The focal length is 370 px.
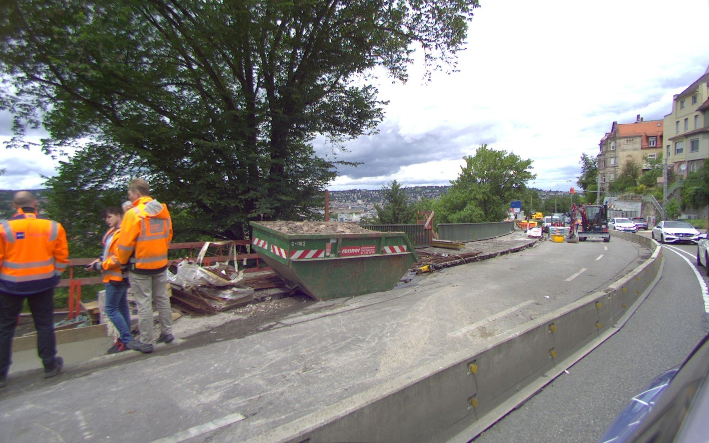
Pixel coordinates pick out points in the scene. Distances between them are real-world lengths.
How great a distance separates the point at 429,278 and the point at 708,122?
6688cm

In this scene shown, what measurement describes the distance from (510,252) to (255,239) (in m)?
13.3

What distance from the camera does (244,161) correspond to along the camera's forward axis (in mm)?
10527

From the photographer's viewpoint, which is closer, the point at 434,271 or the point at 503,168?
the point at 434,271

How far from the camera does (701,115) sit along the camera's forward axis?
178ft

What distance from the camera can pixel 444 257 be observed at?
40.5 feet

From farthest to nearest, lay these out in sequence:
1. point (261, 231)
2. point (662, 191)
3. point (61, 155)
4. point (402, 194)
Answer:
1. point (662, 191)
2. point (402, 194)
3. point (61, 155)
4. point (261, 231)

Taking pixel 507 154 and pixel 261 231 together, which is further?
pixel 507 154

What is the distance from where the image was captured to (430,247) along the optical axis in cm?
1634

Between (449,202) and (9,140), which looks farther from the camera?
(449,202)

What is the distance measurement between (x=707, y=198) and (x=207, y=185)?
56.8 metres

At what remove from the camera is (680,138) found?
55471 mm

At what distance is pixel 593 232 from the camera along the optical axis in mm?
24602

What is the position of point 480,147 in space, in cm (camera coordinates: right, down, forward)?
(1476, -759, 4136)

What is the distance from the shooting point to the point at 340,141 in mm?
17567

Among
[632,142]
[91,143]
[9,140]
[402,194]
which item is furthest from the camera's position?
[632,142]

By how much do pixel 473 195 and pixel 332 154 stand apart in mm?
24592

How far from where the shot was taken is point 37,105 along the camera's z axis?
9.30 m

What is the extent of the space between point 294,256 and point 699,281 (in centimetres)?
950

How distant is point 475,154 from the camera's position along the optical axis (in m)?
40.5

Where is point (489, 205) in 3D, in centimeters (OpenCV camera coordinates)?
(1582, -129, 4140)

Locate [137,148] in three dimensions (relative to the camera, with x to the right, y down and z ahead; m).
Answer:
(-5.65, -1.76, 9.75)

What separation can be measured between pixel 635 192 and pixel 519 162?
1462 inches
